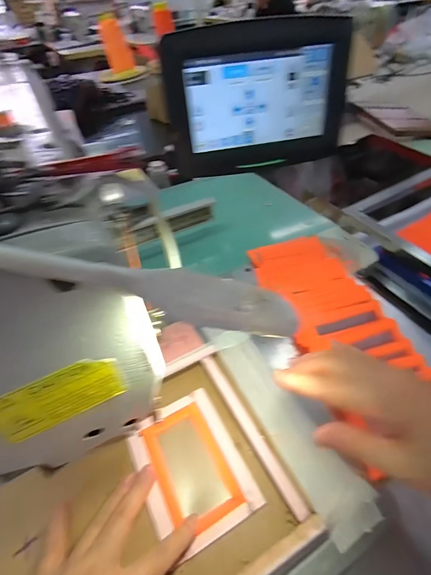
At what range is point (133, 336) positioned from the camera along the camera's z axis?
155 mm

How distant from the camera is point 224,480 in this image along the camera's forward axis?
11.01 inches

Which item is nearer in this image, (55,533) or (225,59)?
(55,533)

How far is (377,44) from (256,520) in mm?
2517

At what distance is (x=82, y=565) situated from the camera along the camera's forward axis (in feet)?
0.709

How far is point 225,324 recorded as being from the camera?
0.472ft

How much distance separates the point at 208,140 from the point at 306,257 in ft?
0.764

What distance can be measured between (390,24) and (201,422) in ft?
8.050

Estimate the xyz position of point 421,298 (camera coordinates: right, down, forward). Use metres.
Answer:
(0.437, 0.024, 0.638)

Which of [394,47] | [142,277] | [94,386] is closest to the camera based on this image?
[142,277]

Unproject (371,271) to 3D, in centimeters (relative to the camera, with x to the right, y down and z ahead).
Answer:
(37.4, -3.8, 72.2)

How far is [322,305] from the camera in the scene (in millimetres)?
409

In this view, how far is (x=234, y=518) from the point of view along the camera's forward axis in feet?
0.858

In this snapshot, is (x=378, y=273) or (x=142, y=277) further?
(x=378, y=273)

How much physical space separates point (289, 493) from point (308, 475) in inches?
1.35

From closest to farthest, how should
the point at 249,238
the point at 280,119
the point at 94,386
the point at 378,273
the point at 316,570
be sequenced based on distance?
the point at 94,386 → the point at 316,570 → the point at 280,119 → the point at 249,238 → the point at 378,273

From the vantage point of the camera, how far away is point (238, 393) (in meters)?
0.330

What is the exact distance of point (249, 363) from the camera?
0.363 meters

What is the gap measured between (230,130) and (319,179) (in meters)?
0.932

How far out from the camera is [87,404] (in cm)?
16.5

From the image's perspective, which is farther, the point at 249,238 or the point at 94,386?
the point at 249,238

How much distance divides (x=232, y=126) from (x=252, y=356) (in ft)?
0.879

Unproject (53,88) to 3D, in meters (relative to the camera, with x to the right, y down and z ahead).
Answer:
(-0.638, -0.780, 1.180)
